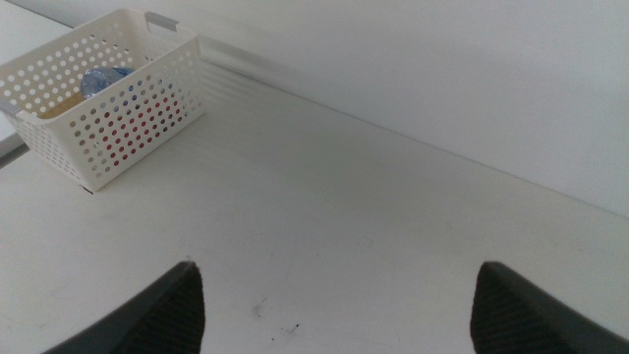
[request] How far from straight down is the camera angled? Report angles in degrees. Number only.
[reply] 43
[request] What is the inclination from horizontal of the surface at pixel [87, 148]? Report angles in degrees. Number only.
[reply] 84
